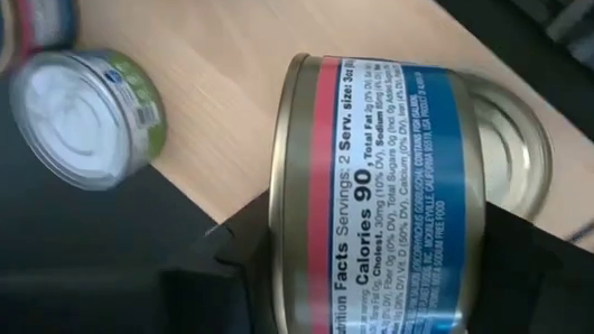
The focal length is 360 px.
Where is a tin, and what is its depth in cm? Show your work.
Location: (87, 108)
Endpoints: (48, 51), (131, 173)
Size in the image = √((131 - 48)² + (173 - 51)²) = 148 px
Physical size ≈ 8.0 cm
Distance from the camera = focal length × physical size / size in the image = 360 × 8.0 / 148 = 19.5 cm
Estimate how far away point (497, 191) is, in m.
0.147
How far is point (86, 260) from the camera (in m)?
0.383
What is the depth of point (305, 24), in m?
0.186
